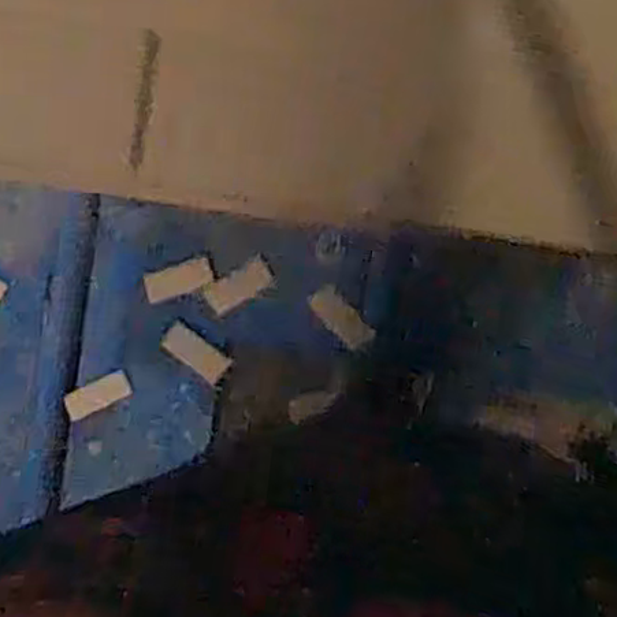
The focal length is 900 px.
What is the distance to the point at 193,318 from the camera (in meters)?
0.471

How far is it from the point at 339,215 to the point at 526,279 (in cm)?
10.0

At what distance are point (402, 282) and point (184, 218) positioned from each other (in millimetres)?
120

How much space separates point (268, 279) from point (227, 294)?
23 mm

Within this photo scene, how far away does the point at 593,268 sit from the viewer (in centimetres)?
46.1

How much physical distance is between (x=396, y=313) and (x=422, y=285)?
0.066 feet

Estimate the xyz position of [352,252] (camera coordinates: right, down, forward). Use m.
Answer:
(0.023, -0.030, 0.476)

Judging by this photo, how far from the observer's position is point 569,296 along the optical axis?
0.464m

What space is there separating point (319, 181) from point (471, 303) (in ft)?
0.331

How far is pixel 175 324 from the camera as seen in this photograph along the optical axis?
1.540 ft

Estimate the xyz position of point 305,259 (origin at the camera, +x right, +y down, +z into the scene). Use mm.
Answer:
(-2, -26, 479)

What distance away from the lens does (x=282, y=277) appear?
1.571ft

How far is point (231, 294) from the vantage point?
47.6 centimetres

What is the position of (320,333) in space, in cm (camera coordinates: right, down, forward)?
(0.6, 1.2, 47.6)

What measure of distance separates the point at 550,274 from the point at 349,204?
108 millimetres

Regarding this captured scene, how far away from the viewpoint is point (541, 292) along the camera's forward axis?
1.526 feet

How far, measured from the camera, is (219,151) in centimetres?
47.3

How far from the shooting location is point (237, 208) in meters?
0.477
